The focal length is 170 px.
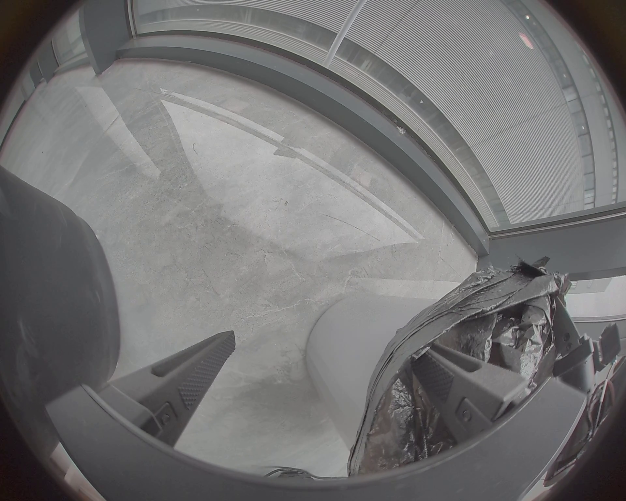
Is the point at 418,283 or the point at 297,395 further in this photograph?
the point at 418,283

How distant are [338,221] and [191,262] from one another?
226 millimetres

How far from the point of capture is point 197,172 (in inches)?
8.12

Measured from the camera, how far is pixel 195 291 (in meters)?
0.197

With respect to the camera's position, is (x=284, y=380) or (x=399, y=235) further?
(x=399, y=235)

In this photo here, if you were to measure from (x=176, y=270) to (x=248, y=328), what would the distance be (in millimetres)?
127

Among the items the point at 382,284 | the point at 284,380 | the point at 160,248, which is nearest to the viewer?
the point at 160,248

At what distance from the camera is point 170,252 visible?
18.8 cm

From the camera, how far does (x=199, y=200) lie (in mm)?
206

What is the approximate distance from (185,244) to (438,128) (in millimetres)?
524

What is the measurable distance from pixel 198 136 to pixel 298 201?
0.200 metres

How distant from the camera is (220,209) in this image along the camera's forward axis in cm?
21.6

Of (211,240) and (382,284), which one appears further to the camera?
(382,284)

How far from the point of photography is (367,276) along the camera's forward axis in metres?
0.285

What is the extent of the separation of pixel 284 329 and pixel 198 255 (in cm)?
15.9

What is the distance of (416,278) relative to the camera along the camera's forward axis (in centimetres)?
32.9

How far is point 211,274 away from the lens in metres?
0.206

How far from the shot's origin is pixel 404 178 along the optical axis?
1.110 feet

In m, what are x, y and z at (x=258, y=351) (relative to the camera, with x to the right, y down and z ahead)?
(-0.079, 0.143, 0.216)

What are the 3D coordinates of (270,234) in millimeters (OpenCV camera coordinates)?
(-61, -24, 236)

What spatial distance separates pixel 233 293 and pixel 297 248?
0.110 meters

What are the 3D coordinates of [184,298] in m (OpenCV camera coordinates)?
(-0.174, 0.063, 0.190)

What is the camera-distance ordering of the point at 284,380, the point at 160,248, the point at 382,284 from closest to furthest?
the point at 160,248 < the point at 284,380 < the point at 382,284
